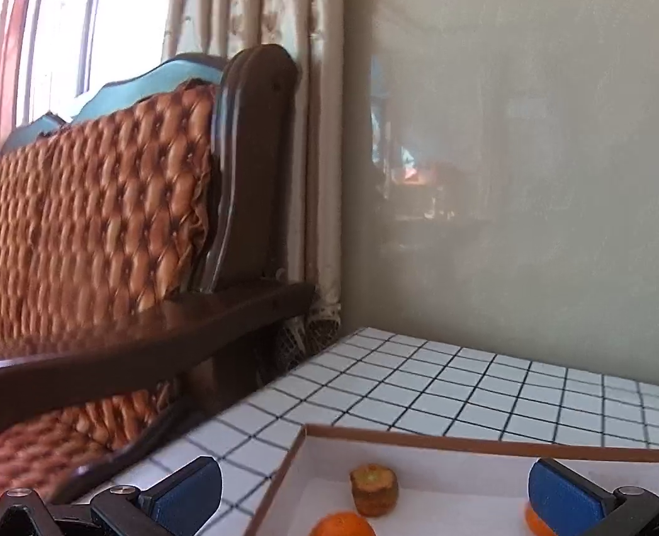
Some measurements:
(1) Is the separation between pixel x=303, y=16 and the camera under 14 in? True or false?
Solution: False.
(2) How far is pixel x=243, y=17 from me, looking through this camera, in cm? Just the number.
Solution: 67
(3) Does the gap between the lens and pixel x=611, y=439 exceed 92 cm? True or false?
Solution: False.
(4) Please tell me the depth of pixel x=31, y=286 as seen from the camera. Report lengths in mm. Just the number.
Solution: 807
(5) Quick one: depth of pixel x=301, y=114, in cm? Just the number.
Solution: 67
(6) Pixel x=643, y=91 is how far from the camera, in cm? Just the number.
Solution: 48
